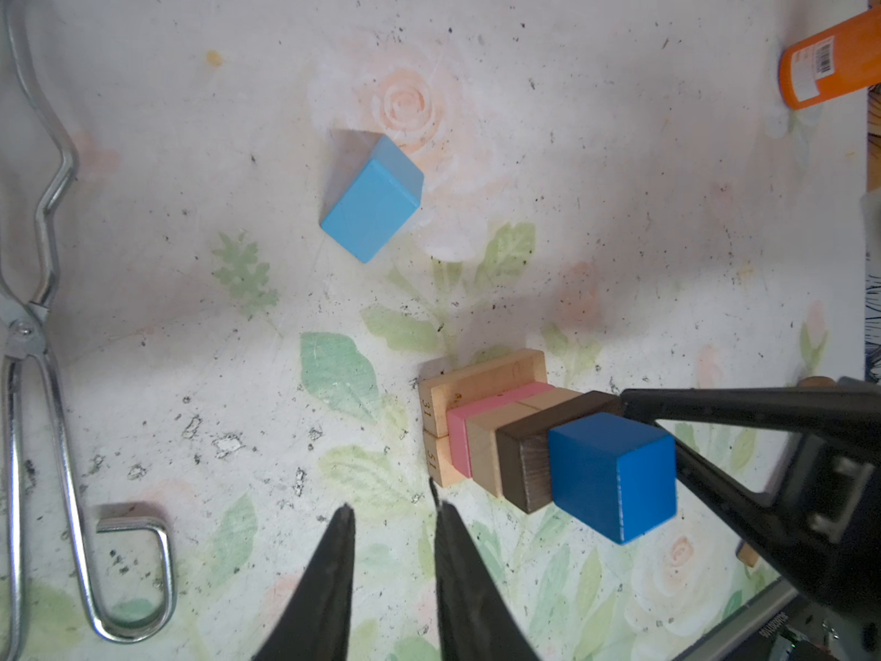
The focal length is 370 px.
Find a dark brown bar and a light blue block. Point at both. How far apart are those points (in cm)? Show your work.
Dark brown bar: pixel (522, 439), depth ≈ 14.4 cm
Light blue block: pixel (379, 202), depth ≈ 16.1 cm
Offset across the image ≈ 10.7 cm
Depth offset = 16.1 − 14.4 = 1.7 cm
Straight-line distance = √(offset across the image² + depth offset²) = √(10.7² + 1.7²) = 10.8 cm
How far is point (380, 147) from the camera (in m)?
0.17
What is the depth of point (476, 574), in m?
0.07
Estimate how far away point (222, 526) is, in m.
0.16
